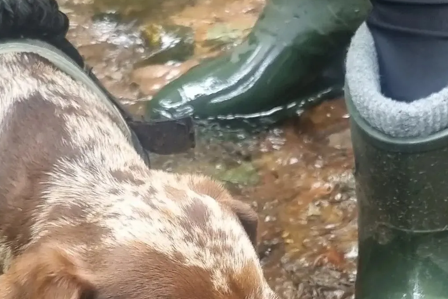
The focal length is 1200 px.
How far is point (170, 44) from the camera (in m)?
1.130
